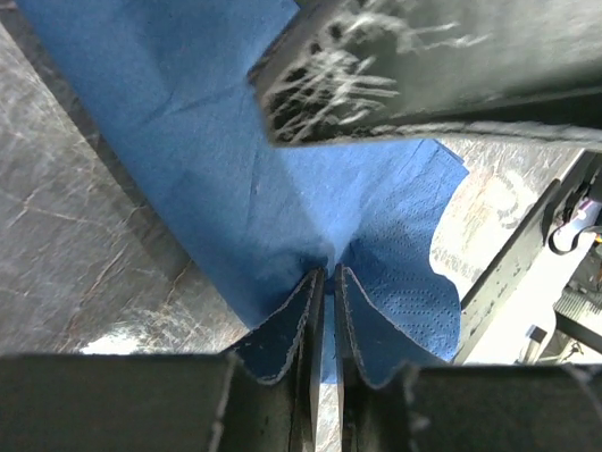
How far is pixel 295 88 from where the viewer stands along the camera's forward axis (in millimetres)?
62

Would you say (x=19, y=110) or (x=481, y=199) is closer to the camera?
(x=19, y=110)

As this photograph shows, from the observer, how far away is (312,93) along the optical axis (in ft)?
0.20

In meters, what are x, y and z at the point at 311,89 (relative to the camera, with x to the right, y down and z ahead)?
(0.002, -0.019, 0.062)

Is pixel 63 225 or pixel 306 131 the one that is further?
pixel 63 225

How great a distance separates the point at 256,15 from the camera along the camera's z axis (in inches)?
3.58

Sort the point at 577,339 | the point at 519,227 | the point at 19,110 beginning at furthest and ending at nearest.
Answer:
1. the point at 577,339
2. the point at 519,227
3. the point at 19,110

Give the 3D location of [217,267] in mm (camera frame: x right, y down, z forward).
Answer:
(-21, 10, 114)

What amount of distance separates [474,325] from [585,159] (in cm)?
20.6

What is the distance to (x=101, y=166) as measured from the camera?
89mm

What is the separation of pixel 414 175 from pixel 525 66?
10.9 centimetres

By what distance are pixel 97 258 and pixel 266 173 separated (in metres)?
0.04

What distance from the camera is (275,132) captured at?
6.8cm

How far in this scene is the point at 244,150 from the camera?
3.88 inches

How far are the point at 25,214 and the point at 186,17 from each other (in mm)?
45

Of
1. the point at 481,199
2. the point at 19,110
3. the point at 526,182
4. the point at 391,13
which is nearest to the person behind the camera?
the point at 391,13

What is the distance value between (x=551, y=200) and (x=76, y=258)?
0.42 meters

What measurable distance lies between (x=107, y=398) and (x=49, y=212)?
0.06 metres

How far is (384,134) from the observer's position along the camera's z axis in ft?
0.22

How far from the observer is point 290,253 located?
0.12 m

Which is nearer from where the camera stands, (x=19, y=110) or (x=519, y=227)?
(x=19, y=110)

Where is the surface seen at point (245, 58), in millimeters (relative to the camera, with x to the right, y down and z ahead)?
(-11, -34, 91)

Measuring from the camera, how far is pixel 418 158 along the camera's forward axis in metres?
0.17
